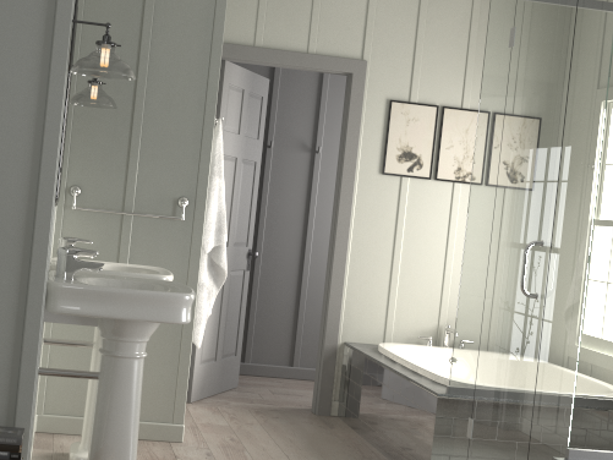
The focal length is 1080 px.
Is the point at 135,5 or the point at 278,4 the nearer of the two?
the point at 135,5

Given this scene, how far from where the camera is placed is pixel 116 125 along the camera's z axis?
17.6ft

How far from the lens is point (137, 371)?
4.03 m

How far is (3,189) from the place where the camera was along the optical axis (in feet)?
11.6

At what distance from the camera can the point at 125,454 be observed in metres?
4.01

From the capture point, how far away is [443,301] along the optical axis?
22.5 ft

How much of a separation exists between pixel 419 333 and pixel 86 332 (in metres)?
2.32

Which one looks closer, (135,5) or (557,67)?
(557,67)

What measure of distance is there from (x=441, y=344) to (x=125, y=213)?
2436 millimetres

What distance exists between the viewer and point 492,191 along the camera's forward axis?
4.82 meters

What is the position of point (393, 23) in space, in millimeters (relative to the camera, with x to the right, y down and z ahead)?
(531, -1268, 6713)

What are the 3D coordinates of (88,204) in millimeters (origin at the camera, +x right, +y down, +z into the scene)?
(-1089, -125, 5342)

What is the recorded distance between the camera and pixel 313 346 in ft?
26.4

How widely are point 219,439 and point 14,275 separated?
2.36m

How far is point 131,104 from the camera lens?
17.6ft

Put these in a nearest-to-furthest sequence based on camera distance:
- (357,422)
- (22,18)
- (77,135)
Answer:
(22,18), (77,135), (357,422)

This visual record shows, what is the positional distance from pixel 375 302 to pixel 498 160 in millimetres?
2142

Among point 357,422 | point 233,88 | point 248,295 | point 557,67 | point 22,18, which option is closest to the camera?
point 22,18

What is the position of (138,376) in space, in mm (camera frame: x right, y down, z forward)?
(-632, 551, 4039)

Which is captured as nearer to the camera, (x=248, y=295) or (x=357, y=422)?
(x=357, y=422)

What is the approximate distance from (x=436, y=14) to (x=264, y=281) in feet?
7.71

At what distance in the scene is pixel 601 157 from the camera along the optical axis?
3.91m

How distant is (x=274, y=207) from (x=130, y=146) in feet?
8.70
